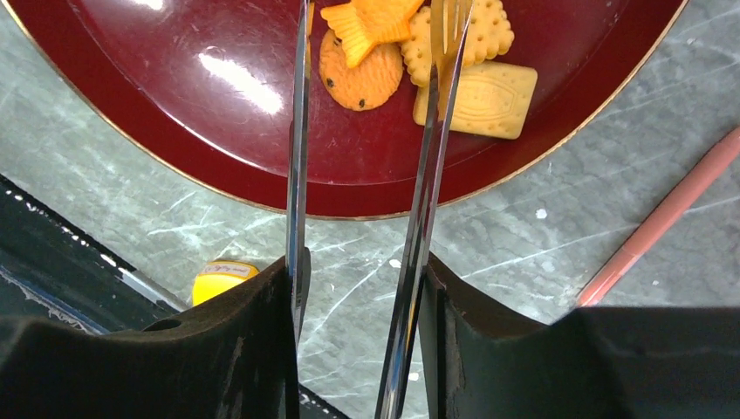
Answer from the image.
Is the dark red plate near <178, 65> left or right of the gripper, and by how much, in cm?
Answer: Left by 9.6 cm
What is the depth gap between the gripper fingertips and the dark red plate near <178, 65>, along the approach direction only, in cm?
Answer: Around 9.8 cm
